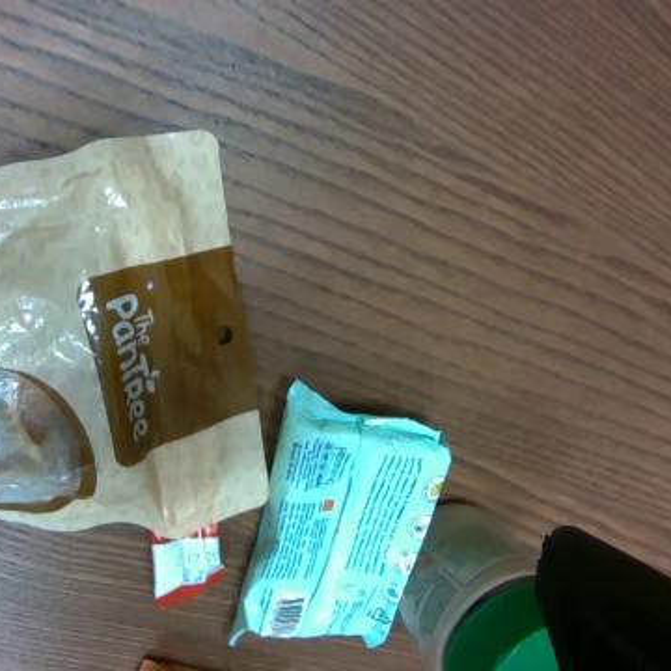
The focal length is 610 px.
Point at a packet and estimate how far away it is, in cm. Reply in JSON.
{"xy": [358, 463], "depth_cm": 24.7}
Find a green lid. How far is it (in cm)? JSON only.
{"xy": [500, 642], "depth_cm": 22.0}
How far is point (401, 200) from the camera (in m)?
0.25
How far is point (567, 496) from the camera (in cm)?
31.3
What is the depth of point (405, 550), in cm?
26.2
